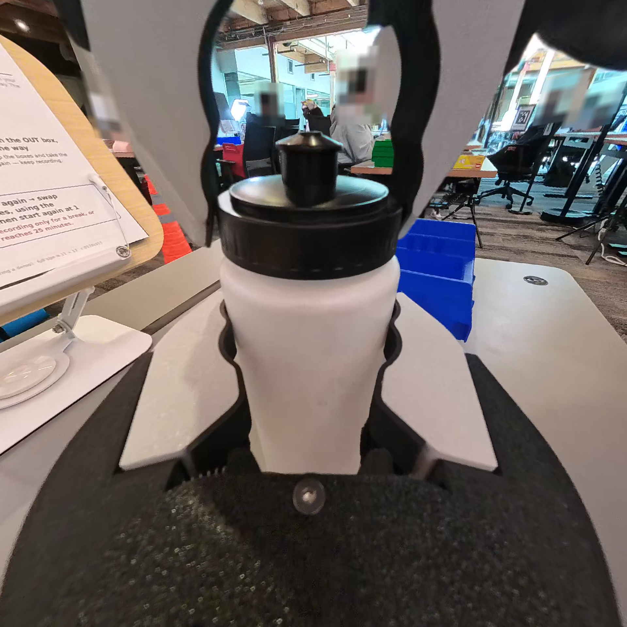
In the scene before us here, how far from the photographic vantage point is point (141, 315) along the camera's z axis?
0.402 m

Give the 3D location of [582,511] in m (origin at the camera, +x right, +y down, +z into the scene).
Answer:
(0.052, 0.038, 0.051)

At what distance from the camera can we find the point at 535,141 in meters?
3.149

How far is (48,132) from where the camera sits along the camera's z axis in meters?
0.255

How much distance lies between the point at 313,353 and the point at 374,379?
38 mm

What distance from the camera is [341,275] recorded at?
0.080m

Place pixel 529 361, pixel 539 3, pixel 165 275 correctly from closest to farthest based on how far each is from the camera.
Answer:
pixel 539 3 < pixel 529 361 < pixel 165 275

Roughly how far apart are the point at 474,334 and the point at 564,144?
509.0 cm

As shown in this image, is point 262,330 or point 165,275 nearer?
point 262,330

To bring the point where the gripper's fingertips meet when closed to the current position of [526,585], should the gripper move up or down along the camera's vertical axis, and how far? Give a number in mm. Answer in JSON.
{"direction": "down", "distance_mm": 50}

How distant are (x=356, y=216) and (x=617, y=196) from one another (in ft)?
13.976

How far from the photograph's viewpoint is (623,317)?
4.866ft

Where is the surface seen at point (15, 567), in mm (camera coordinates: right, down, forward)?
(-50, 42, 44)

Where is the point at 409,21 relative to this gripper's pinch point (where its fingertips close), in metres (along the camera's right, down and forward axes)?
(0.025, -0.064, -0.077)

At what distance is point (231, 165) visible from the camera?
2.638 metres

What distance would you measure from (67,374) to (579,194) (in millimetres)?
5592

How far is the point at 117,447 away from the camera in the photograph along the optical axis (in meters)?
0.061

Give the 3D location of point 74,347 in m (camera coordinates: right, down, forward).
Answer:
(-0.309, 0.044, 0.340)

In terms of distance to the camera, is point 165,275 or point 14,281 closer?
point 14,281

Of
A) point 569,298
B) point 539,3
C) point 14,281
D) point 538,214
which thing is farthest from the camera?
point 538,214

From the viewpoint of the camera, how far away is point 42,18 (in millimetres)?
4731

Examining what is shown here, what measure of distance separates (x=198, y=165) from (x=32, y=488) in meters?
0.293

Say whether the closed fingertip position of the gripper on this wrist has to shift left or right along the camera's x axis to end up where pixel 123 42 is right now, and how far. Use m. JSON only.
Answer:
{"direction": "left", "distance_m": 0.038}

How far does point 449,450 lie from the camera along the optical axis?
0.198ft

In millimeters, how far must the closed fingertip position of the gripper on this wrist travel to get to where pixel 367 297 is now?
61

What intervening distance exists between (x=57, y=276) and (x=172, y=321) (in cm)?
18.0
